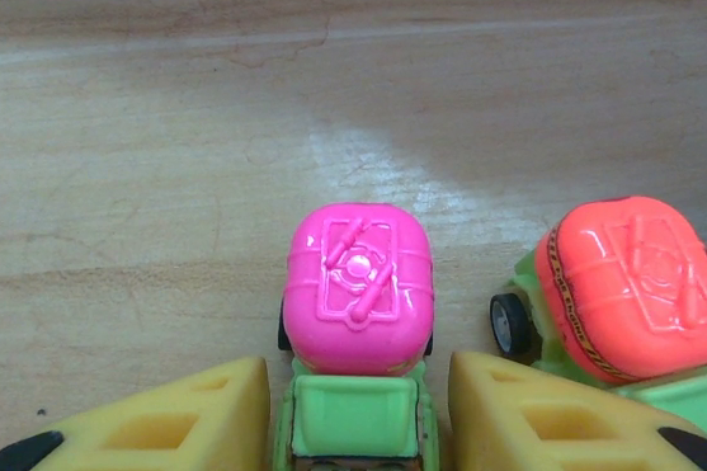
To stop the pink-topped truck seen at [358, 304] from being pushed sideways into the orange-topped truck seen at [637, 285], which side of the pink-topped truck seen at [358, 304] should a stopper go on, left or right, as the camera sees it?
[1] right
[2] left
1
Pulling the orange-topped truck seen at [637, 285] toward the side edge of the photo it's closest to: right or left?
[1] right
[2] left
1
